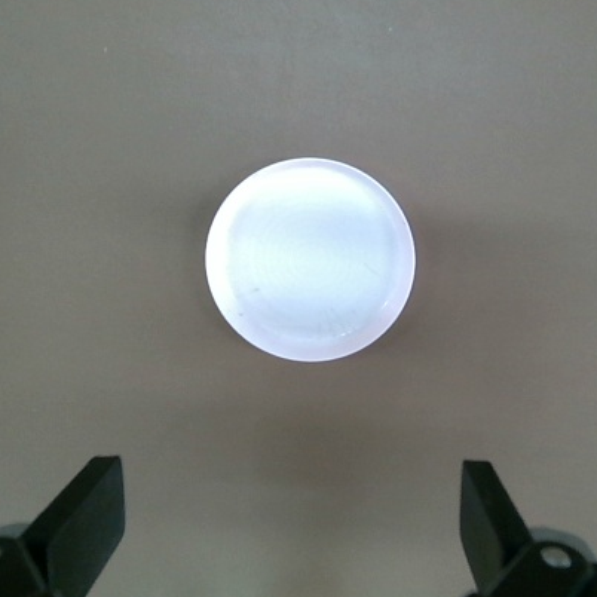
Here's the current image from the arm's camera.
<question>How far should the end effector advance along its axis to be level with the white plate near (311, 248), in centimetres?</question>
<answer>36.1 cm.</answer>
